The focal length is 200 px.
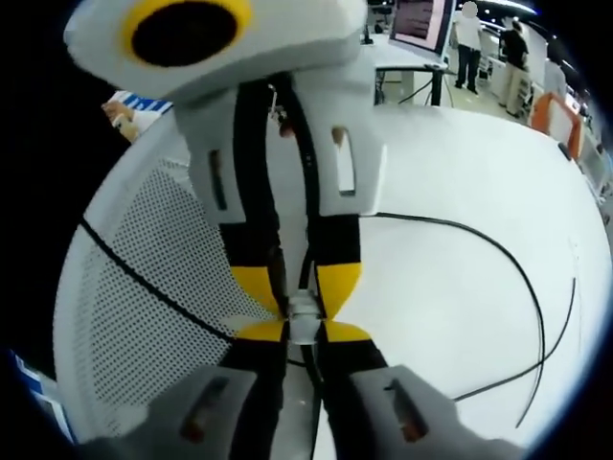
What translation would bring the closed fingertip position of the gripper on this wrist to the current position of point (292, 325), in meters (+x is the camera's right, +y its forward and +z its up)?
(-0.012, -0.023, 0.010)

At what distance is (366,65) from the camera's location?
5.1cm

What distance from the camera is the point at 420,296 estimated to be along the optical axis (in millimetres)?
209

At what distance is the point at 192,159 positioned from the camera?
76 mm

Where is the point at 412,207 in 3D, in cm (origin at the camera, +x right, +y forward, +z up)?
(16.0, 27.3, 3.7)

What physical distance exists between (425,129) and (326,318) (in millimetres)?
466

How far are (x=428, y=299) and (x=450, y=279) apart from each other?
4.3cm

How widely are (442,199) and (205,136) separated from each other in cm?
32.7

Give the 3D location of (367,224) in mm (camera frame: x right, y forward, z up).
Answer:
(86, 276, 10)

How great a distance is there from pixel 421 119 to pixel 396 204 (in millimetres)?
305

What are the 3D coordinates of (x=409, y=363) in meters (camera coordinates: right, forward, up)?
(0.117, 0.171, -0.150)

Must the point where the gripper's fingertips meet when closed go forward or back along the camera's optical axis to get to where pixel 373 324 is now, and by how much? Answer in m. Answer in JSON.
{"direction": "forward", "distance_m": 0.082}

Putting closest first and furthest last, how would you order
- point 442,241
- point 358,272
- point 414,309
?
1. point 358,272
2. point 414,309
3. point 442,241

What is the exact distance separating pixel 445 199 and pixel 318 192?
0.292 meters

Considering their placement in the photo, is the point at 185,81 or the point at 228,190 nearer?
the point at 185,81

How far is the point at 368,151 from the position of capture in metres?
0.067

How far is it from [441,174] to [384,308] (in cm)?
25.4

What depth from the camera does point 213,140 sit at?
0.071 m

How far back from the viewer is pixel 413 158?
32.4 cm

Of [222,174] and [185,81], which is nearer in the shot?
[185,81]

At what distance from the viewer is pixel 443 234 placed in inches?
9.41

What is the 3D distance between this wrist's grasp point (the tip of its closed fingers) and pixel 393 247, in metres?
0.172

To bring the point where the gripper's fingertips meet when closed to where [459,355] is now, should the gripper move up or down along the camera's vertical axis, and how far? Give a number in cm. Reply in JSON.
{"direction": "down", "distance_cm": 8.6}

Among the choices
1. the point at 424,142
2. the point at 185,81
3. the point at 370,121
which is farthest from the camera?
the point at 424,142

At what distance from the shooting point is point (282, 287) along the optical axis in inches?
4.24

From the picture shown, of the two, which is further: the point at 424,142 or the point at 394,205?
the point at 424,142

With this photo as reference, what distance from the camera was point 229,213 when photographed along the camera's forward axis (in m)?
0.084
